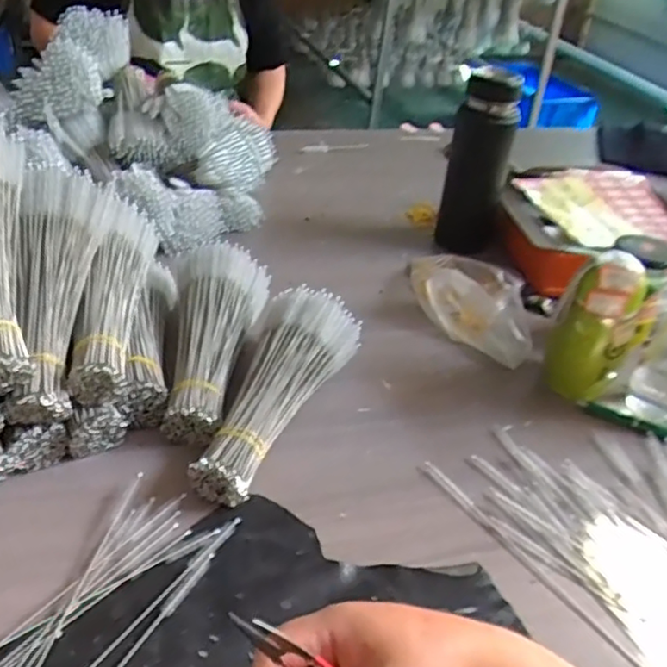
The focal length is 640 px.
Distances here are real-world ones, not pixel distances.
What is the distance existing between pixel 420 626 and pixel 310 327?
0.339 meters

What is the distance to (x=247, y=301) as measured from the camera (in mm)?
688

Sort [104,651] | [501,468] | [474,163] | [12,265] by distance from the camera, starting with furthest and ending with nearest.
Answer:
1. [474,163]
2. [501,468]
3. [12,265]
4. [104,651]

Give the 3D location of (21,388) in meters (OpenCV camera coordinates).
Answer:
(-0.246, 0.043, 0.509)

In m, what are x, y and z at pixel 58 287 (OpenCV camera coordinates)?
(-0.242, -0.040, 0.565)

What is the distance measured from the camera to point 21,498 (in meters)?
0.528

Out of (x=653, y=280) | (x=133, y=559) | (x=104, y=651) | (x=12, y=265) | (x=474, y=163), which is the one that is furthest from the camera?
(x=474, y=163)

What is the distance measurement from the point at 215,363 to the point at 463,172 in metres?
0.463

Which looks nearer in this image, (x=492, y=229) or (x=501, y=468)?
(x=501, y=468)

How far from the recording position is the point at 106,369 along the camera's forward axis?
20.81 inches

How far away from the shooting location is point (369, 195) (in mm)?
1049

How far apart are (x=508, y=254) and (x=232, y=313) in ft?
1.352

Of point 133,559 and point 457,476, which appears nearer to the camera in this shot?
point 133,559

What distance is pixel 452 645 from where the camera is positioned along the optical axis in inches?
13.08

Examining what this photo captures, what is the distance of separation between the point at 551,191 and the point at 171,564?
0.726 meters

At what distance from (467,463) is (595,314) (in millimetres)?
190

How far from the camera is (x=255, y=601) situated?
47.0 cm

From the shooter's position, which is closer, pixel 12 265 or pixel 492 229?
pixel 12 265

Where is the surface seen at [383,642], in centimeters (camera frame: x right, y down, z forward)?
(2.5, 15.8, 32.9)

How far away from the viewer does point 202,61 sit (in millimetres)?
1236

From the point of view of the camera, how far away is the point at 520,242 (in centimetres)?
85.3

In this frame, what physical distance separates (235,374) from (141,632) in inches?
9.55

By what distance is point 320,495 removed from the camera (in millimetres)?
557
